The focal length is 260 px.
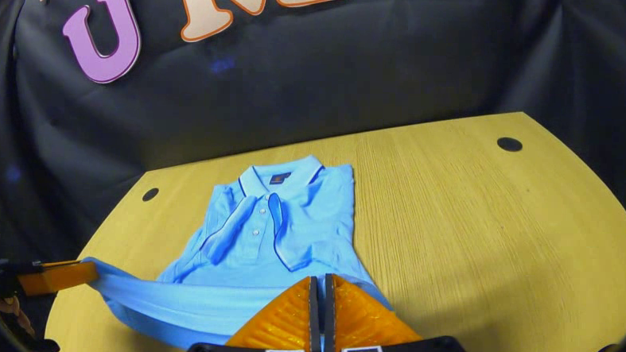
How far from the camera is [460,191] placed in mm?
346

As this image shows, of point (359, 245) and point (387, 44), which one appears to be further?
point (387, 44)

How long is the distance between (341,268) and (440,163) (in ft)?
0.905

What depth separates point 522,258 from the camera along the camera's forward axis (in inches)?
8.70

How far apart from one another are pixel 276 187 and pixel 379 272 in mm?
256

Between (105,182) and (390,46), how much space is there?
2.820 ft

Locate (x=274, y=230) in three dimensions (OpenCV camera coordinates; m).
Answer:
(-0.055, 0.089, 0.352)

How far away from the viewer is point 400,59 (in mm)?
445

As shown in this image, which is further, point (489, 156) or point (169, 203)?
point (169, 203)

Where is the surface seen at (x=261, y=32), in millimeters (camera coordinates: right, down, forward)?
(-102, -312, 411)

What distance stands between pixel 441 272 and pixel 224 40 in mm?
569

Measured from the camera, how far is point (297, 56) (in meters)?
0.446

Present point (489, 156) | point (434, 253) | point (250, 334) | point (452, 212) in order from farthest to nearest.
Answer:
point (489, 156) > point (452, 212) > point (434, 253) > point (250, 334)

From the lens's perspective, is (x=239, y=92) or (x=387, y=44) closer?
(x=387, y=44)

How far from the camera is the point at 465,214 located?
0.309 meters

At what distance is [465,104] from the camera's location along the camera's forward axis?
19.93 inches

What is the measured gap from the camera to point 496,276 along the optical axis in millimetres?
220

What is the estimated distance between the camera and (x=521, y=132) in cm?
41.4

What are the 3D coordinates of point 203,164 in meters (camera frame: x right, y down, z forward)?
(-0.286, -0.031, 0.618)

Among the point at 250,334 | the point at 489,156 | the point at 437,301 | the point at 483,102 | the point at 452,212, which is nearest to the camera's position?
the point at 250,334

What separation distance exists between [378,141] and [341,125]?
93 mm

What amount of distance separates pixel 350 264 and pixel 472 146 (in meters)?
0.355

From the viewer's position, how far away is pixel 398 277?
0.266 metres
